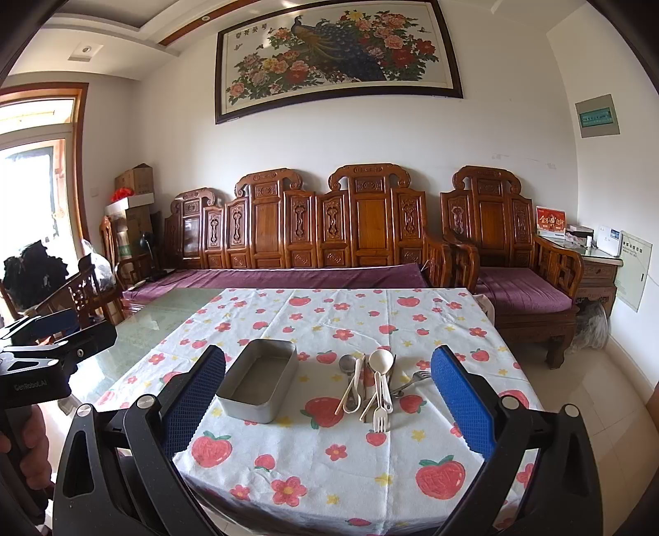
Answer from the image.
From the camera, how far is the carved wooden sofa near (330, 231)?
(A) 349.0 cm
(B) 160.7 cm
B
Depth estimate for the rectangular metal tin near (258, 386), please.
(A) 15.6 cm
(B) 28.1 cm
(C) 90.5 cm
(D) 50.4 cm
D
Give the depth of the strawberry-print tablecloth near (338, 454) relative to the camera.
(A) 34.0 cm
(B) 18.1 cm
A
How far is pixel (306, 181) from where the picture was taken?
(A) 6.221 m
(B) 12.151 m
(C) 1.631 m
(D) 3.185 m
C
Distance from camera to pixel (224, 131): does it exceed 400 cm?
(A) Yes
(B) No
B
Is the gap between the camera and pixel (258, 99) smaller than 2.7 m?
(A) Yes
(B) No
A
